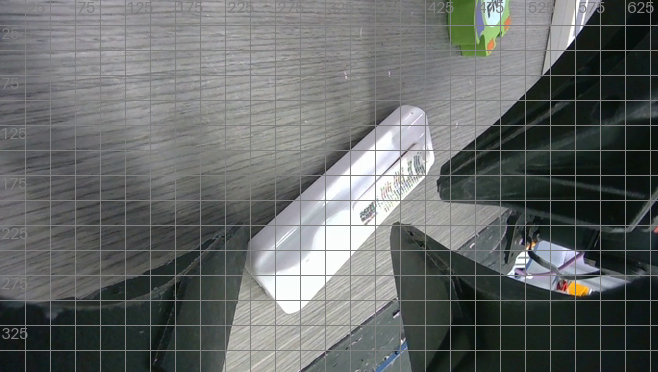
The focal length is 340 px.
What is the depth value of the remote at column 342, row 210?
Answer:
16 cm
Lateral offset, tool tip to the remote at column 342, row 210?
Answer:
1 cm right
